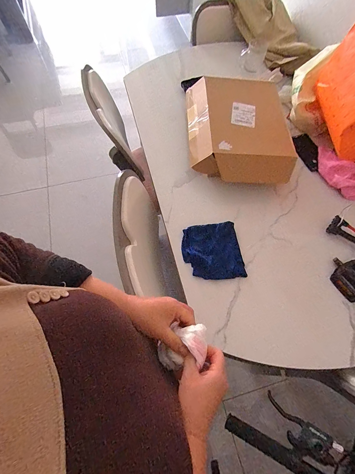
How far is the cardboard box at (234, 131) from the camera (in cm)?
78.2
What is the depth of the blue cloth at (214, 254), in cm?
64.1
